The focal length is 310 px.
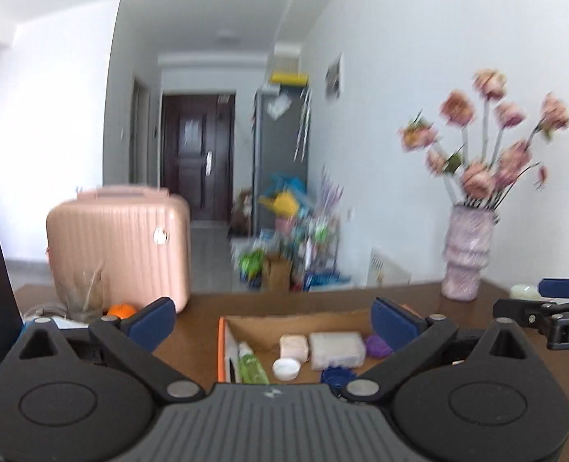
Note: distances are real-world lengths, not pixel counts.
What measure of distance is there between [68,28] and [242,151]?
10.407ft

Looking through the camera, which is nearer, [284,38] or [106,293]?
[106,293]

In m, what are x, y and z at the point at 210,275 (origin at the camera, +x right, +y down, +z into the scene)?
(-0.704, 0.421, 2.843)

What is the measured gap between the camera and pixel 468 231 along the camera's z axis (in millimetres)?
652

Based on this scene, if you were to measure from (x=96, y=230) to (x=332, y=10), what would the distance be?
2602mm

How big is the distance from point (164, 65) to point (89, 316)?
181.91 inches

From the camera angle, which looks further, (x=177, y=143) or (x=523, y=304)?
(x=177, y=143)

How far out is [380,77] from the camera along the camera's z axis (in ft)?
4.952

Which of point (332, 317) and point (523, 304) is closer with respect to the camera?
point (523, 304)

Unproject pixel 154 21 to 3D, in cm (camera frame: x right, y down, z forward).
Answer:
(-145.8, -236.5, 265.3)

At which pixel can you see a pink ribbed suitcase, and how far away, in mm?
(120,237), 515 mm

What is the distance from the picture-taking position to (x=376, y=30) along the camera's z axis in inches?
57.75

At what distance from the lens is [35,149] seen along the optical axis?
212.4 cm

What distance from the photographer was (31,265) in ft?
7.742

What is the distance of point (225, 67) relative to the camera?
14.044 ft

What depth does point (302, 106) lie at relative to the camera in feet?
9.849

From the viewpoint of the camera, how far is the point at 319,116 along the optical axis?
2.723m

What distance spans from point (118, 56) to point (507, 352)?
10.822ft
